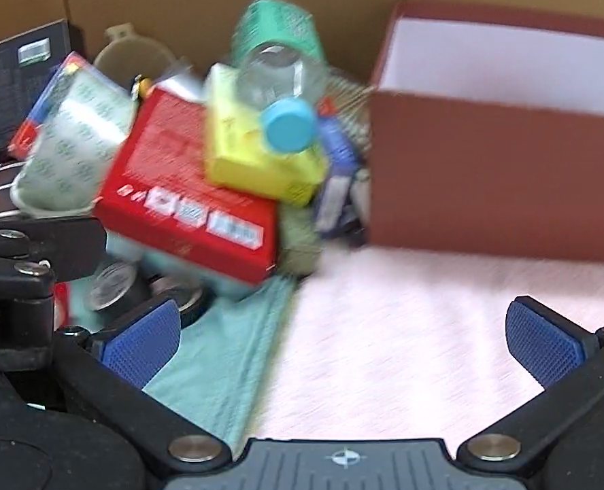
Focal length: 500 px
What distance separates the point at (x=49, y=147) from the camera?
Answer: Approx. 0.27 m
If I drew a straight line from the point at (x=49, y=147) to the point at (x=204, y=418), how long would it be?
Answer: Approx. 0.17 m
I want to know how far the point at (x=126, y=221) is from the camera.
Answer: Approx. 0.26 m
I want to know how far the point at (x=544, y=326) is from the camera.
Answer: Approx. 0.11 m
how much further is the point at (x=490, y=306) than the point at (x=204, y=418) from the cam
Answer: Approx. 0.04 m
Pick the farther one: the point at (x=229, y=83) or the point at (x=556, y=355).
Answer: The point at (x=229, y=83)
